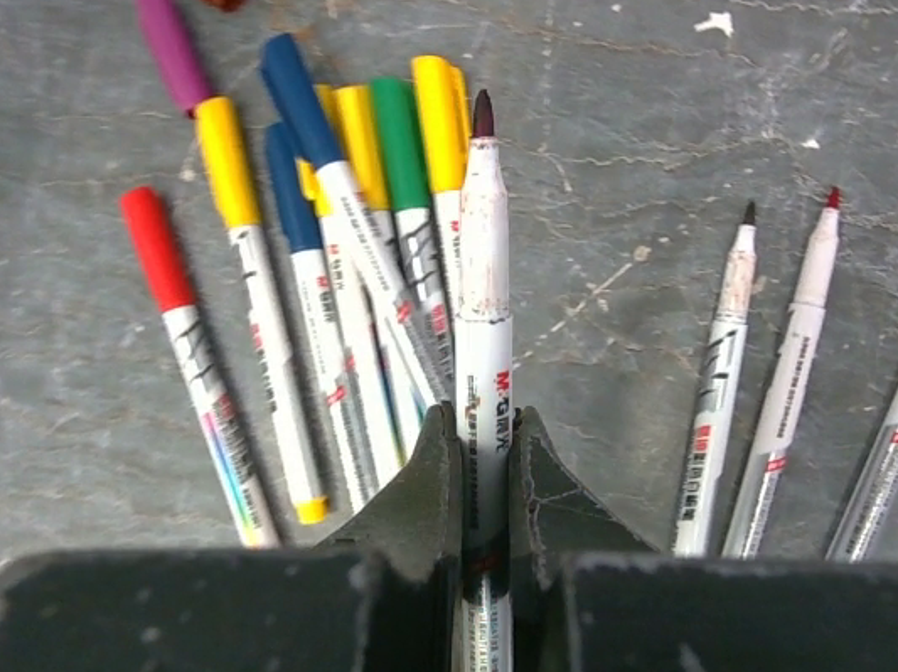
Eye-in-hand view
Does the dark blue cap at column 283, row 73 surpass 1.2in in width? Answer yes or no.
No
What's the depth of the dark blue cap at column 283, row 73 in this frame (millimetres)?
Its depth is about 194mm.
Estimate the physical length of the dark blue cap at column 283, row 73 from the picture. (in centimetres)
Around 4cm, longest side.
